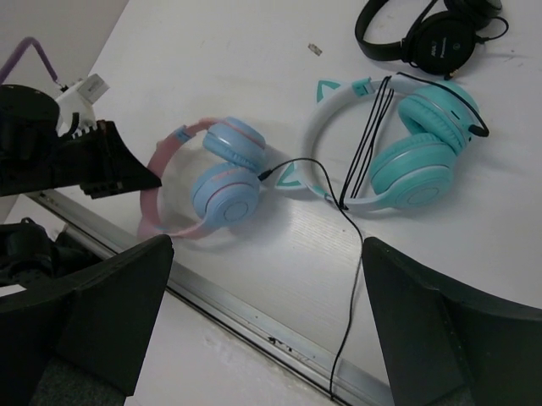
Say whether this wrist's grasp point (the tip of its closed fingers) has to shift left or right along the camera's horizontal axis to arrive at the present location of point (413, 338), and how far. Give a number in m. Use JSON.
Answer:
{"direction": "right", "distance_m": 0.044}

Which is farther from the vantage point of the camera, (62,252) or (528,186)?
(62,252)

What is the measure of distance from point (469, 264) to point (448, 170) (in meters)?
0.10

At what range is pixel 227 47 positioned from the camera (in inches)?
23.36

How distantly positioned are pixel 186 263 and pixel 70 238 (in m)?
0.27

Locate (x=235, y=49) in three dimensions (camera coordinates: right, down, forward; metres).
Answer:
(-0.077, -0.267, 0.584)

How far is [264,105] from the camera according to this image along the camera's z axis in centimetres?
52.0

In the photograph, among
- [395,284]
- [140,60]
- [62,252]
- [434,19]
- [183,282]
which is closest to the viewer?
[395,284]

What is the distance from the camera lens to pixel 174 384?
1.451ft

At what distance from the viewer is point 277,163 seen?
0.48 metres

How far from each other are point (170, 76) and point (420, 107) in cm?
48.1

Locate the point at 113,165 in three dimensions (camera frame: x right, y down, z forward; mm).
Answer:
(-216, -46, 432)

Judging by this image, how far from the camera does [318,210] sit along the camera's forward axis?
43.4cm

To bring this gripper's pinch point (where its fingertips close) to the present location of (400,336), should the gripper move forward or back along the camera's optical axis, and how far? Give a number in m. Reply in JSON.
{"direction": "back", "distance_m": 0.047}

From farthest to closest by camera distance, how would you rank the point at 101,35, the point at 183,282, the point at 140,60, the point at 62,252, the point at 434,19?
the point at 101,35 > the point at 140,60 > the point at 62,252 > the point at 183,282 > the point at 434,19

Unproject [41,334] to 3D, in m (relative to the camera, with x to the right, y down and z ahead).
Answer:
(-0.050, 0.028, 0.069)

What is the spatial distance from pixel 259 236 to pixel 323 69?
0.867ft

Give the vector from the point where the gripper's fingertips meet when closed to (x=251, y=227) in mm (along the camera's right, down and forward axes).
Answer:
(-31, 19, 318)

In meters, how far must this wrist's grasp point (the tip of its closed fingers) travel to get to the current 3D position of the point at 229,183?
0.26

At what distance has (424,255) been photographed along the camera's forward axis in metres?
0.37

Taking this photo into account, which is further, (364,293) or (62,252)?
(62,252)

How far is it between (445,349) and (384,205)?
11.89 inches

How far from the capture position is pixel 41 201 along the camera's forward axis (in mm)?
716

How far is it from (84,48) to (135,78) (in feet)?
0.58

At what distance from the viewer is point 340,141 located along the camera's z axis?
446mm

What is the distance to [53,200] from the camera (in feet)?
2.28
